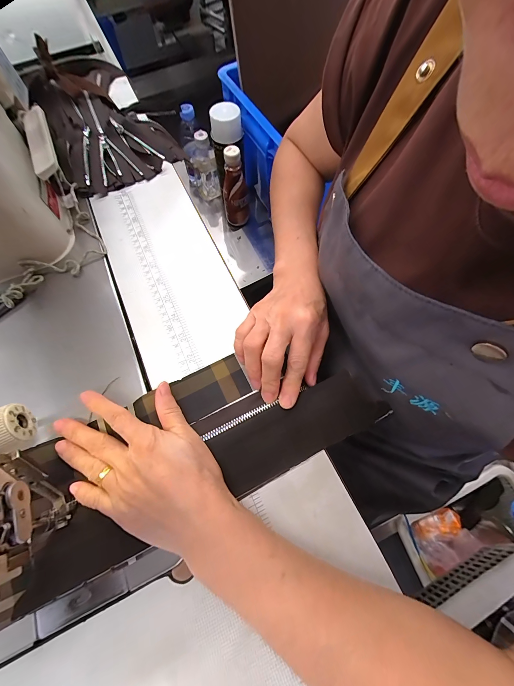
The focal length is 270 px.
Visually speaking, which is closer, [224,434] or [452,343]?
[452,343]

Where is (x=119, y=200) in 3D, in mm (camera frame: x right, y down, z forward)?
(-180, -186, 351)

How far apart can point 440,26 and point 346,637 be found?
1.126ft

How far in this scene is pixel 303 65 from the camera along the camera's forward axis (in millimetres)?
648

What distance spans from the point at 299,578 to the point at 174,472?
102 millimetres

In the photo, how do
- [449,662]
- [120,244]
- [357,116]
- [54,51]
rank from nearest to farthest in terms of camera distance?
[449,662] → [357,116] → [120,244] → [54,51]

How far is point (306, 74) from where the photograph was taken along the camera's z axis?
671 millimetres

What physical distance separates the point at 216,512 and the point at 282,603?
6.0cm

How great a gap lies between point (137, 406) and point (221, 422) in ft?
0.256

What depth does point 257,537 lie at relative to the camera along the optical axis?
170mm

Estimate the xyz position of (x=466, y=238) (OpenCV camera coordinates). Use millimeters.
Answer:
(133, -66, 171)

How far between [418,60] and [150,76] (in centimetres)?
161.9

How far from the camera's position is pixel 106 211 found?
34.4 centimetres

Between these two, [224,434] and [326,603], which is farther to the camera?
[224,434]

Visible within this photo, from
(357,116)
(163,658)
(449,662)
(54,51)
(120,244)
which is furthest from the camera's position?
(54,51)

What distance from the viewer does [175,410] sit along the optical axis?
8.98 inches

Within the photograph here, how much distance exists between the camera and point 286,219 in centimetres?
30.6

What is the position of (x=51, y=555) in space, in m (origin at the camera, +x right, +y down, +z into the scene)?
(-0.153, 0.158, 0.200)

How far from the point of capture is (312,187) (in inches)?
12.22

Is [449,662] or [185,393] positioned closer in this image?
[449,662]

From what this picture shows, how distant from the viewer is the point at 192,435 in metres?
0.218

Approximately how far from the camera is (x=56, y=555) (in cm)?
20.0

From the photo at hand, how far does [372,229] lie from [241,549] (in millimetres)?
227
